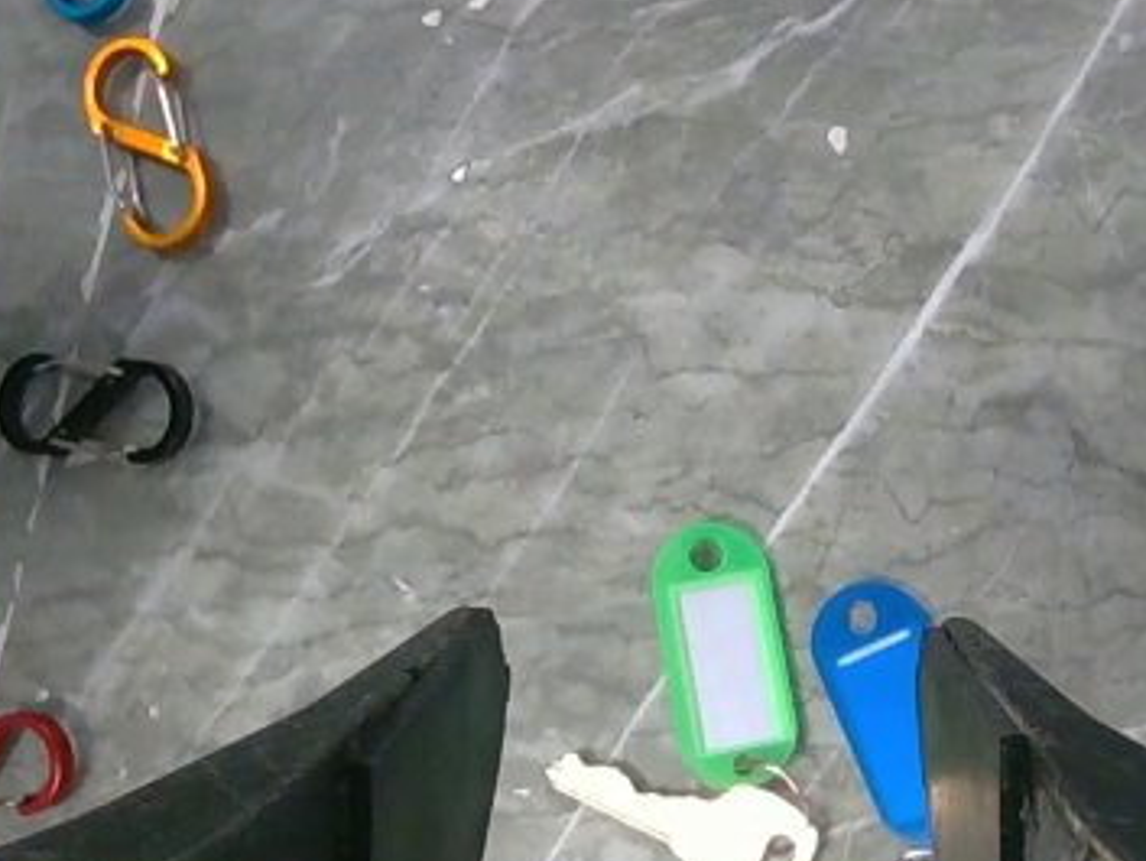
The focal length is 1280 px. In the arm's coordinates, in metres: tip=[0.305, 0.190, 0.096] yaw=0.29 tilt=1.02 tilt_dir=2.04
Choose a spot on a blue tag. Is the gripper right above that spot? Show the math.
Blue tag: pixel (868, 631)
Going straight down, the gripper lands at: (867, 631)
Gap right in the image ≈ 0.000 m
Gap up in the image ≈ 0.000 m
Image right, in the arm's axes = (cos(yaw), sin(yaw)) = (cos(0.29), sin(0.29)) = (0.958, 0.286)
Image up, in the arm's axes = (-sin(yaw), cos(yaw)) = (-0.286, 0.958)
Move = gap right × image right + gap up × image up = 0.000 × (0.958, 0.286) + 0.000 × (-0.286, 0.958) = (0.000, 0.000) m
Target = tip + move = (0.305, 0.190) + (0.000, 0.000) = (0.305, 0.190) m
Length of the move = √(0.000² + 0.000²) = 0.000 m
Lined up (within 0.02 m)? 0.000 < 0.02, so yes
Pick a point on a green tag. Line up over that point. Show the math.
Green tag: pixel (715, 589)
Going straight down, the gripper lands at: (867, 631)
Gap right in the image ≈ -0.028 m
Gap up in the image ≈ 0.007 m
Image right, in the arm's axes = (cos(yaw), sin(yaw)) = (cos(0.29), sin(0.29)) = (0.958, 0.286)
Image up, in the arm's axes = (-sin(yaw), cos(yaw)) = (-0.286, 0.958)
Move = gap right × image right + gap up × image up = -0.028 × (0.958, 0.286) + 0.007 × (-0.286, 0.958) = (-0.029, -0.001) m
Target = tip + move = (0.305, 0.190) + (-0.029, -0.001) = (0.276, 0.189) m
Length of the move = √((-0.029)² + (-0.001)²) = 0.029 m
Lined up before the move (within 0.02 m)? 0.029 ≥ 0.02, so no
